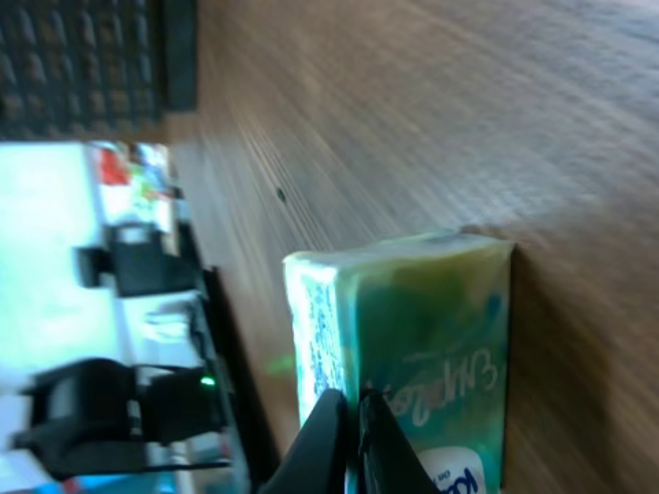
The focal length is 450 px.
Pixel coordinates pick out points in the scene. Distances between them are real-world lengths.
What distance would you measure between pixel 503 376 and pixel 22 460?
346mm

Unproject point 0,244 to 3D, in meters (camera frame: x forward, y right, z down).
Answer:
(2.550, -1.821, -0.011)

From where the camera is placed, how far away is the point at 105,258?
2372 mm

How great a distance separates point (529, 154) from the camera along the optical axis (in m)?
0.099

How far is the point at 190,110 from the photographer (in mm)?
499

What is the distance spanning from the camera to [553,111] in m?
0.092

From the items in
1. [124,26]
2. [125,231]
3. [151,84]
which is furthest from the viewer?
[125,231]

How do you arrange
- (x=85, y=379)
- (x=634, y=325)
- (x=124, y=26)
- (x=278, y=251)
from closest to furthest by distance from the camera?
(x=634, y=325) < (x=278, y=251) < (x=85, y=379) < (x=124, y=26)

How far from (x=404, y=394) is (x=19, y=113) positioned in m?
0.486

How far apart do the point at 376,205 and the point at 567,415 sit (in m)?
0.092

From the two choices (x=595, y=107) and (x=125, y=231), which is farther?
(x=125, y=231)

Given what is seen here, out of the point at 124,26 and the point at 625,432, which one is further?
the point at 124,26

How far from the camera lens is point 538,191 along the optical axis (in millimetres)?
98

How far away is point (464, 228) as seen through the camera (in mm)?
122

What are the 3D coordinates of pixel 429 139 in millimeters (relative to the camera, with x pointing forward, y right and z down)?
(132, 30, -32)

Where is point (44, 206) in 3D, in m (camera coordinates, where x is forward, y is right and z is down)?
(2.545, -1.580, -0.225)

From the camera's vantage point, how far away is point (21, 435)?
323 mm

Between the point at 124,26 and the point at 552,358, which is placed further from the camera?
the point at 124,26

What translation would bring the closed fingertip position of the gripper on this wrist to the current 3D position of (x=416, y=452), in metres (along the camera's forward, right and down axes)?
(0.005, 0.015, 0.012)

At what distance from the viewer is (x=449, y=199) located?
4.97 inches

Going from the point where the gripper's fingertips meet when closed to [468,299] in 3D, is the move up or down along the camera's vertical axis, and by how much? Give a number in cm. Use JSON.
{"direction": "up", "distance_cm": 2.3}

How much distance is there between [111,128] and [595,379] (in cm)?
51.3

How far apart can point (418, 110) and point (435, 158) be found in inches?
0.66

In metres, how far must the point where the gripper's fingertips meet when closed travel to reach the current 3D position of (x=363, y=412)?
0.015

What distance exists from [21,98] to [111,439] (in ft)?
1.048

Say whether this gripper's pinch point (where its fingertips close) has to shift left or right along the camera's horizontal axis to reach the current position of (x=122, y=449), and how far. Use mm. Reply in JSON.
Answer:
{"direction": "left", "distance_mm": 158}

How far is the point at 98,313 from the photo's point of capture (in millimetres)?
2809
